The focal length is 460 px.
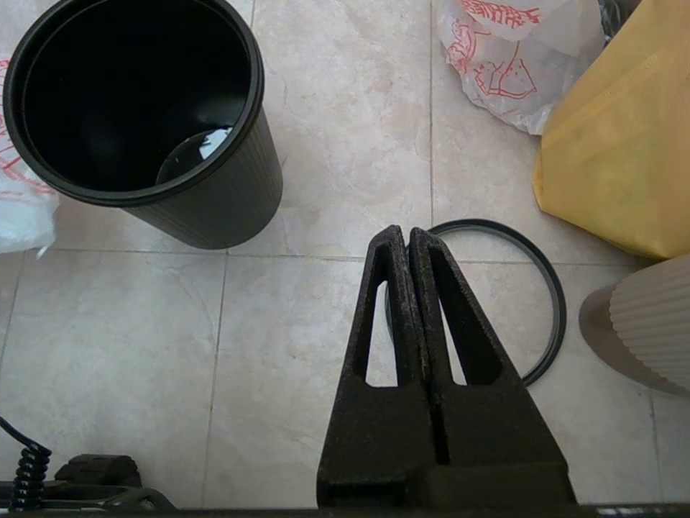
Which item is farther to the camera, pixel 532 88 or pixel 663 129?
pixel 532 88

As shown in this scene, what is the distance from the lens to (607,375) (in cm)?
63.1

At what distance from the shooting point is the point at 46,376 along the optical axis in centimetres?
67.1

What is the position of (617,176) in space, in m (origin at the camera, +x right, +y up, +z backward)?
(0.336, 0.102, -0.548)

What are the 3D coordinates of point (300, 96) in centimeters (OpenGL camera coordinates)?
(-7.1, 26.0, -74.6)

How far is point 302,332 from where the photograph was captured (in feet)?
2.188

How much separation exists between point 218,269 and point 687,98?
603 millimetres

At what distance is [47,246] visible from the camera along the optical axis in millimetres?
675

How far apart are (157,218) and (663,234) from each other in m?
0.583

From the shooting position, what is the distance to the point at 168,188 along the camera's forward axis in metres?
0.439

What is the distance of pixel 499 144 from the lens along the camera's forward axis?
71.2 cm

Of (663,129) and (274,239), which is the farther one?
(274,239)

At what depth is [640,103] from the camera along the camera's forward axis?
49.6 centimetres

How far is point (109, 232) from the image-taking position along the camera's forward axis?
0.717 meters

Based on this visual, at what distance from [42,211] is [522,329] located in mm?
698

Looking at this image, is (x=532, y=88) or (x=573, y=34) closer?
(x=573, y=34)

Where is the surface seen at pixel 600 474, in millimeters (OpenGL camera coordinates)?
(347, -292, -600)

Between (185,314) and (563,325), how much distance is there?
1.780 ft

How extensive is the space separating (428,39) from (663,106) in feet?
1.320

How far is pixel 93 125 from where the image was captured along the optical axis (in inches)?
22.96

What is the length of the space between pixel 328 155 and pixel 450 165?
190 millimetres
